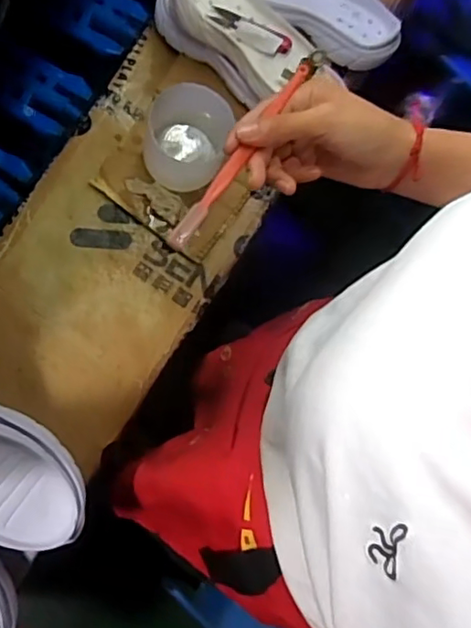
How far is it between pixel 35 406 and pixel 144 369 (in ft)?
0.426

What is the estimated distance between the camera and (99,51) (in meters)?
0.741

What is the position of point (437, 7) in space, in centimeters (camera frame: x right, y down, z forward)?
(30.3, -49.3, 100.8)

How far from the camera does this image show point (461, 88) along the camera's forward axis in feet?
3.634

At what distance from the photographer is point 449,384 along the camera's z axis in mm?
251

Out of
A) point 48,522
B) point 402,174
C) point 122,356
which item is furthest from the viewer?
point 122,356

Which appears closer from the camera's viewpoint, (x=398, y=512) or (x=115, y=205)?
(x=398, y=512)

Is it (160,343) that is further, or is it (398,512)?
(160,343)

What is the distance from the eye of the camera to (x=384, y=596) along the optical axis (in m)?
0.230

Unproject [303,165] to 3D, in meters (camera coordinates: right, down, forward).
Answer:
(0.045, -0.115, 0.462)

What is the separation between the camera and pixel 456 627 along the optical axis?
20.7 cm

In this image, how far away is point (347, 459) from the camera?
0.861 feet

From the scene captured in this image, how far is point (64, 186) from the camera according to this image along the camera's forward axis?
65.8cm

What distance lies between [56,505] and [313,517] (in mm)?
352

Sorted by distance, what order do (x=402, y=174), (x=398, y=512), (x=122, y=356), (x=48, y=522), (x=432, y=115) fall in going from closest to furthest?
1. (x=398, y=512)
2. (x=402, y=174)
3. (x=48, y=522)
4. (x=122, y=356)
5. (x=432, y=115)

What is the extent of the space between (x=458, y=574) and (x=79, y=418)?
0.473 meters

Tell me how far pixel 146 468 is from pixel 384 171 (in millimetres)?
385

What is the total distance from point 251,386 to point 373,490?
256 mm

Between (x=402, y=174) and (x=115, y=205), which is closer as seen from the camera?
(x=402, y=174)

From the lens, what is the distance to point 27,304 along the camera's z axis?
615 millimetres

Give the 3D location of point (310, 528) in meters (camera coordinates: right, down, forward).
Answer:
(0.030, 0.099, 0.280)

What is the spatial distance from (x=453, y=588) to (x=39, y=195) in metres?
0.581

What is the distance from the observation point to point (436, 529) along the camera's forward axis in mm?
223
